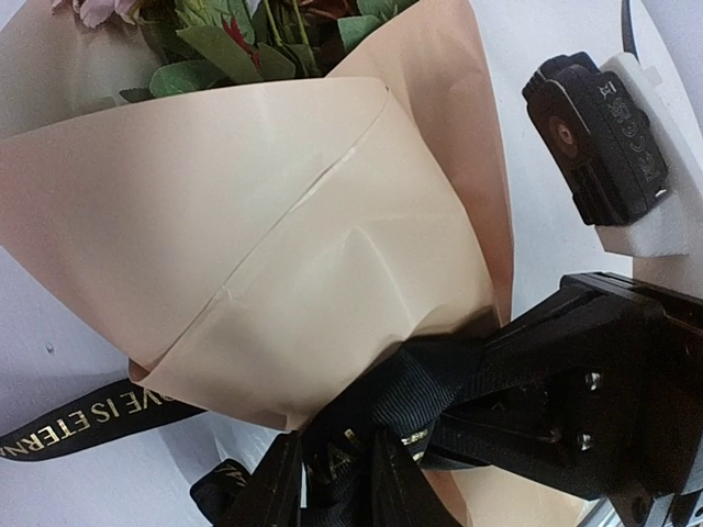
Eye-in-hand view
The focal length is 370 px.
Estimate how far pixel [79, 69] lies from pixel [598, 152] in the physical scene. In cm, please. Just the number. 20.6
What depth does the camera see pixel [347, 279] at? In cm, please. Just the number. 8.1
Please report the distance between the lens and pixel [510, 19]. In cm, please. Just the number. 22.7
